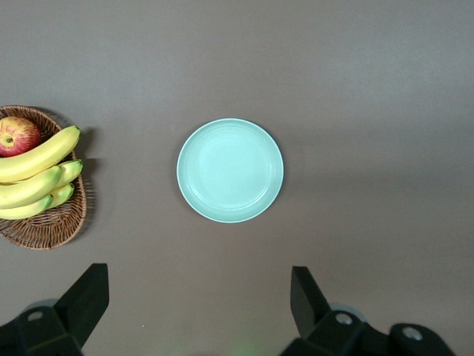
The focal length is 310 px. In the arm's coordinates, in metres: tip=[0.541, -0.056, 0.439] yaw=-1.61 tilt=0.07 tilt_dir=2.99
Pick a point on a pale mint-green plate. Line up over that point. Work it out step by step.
Pale mint-green plate: pixel (230, 162)
Spot straight below the gripper: (216, 163)
Error right in the picture ≈ 0.027 m
Error up in the picture ≈ 0.001 m
Picture right, in the arm's axes = (cos(yaw), sin(yaw)) = (cos(-1.61), sin(-1.61)) = (-0.039, -0.999)
Picture up, in the arm's axes = (-sin(yaw), cos(yaw)) = (0.999, -0.039)
Move = error right × picture right + error up × picture up = 0.027 × (-0.039, -0.999) + 0.001 × (0.999, -0.039) = (0.000, -0.027) m
Target = tip + move = (0.541, -0.056) + (0.000, -0.027) = (0.541, -0.083) m
Distance to move = √(0.000² + (-0.027)²) = 0.027 m
Lined up before moving (within 0.02 m)? 0.027 ≥ 0.02, so no
